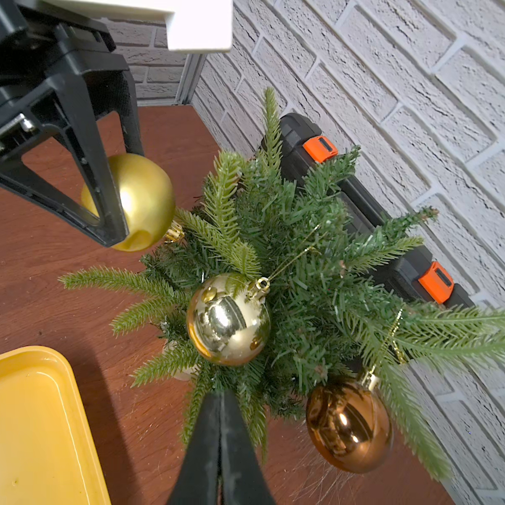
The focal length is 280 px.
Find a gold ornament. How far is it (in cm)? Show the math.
Location: (351, 432)
Opposite edges: (311, 438), (388, 415)
Size in the image = sqrt((388 - 311)^2 + (438 - 415)^2) = 80 px
Physical size: about 4.7 cm
Distance from the camera = focal length * physical size / size in the image = 280 * 4.7 / 80 = 16.4 cm
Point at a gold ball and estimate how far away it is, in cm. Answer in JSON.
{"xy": [143, 181], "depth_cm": 17.2}
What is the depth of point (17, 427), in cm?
34.8
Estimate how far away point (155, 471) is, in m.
0.38
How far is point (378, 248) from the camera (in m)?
0.20
